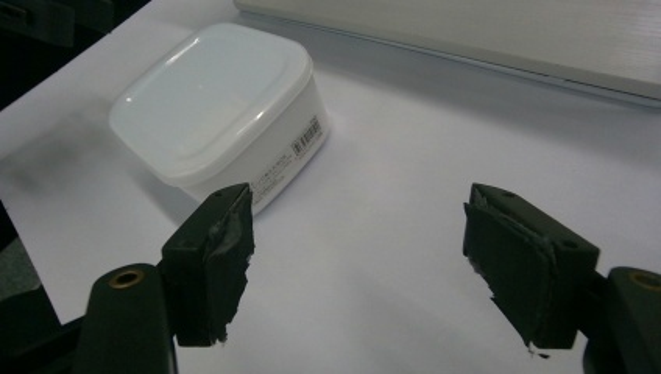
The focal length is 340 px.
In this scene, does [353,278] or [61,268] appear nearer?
[353,278]

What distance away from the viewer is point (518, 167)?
19.2 centimetres

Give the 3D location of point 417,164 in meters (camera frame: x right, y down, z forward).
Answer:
(0.055, -0.014, 0.213)

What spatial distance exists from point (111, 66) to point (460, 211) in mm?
434

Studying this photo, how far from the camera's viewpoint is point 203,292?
0.225 feet

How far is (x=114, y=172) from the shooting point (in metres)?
0.296

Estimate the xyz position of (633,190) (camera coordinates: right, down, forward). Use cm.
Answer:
(15.2, 0.2, 16.8)

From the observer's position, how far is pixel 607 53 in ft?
0.647

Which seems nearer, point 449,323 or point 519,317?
point 519,317

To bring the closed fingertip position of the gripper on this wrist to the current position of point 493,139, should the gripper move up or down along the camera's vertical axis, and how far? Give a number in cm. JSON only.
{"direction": "up", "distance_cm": 3.5}

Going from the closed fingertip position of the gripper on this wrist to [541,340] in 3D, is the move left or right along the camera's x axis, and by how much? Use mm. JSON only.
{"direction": "right", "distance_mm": 35}

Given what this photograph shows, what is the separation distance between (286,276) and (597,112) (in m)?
0.205

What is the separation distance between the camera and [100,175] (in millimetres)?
299

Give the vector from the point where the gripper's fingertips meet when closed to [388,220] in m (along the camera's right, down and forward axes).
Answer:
(0.026, 0.013, 0.086)

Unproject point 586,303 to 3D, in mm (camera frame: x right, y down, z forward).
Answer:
(49, 22, 65)

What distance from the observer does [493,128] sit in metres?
0.211

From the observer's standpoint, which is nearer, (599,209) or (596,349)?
(596,349)

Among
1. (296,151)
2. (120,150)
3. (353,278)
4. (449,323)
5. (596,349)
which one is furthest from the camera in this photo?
(120,150)

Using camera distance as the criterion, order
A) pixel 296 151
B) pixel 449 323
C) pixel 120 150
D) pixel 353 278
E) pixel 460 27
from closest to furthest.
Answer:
1. pixel 449 323
2. pixel 353 278
3. pixel 296 151
4. pixel 460 27
5. pixel 120 150

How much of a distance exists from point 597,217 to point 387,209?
0.105 metres

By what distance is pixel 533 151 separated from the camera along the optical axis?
0.195m

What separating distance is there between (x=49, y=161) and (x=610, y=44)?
468 mm

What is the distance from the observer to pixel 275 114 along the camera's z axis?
0.184 meters

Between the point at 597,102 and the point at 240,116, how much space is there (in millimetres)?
208

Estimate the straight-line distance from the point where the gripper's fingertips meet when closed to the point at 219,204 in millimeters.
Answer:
45

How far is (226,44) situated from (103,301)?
0.682 feet

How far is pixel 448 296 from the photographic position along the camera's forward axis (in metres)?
0.167
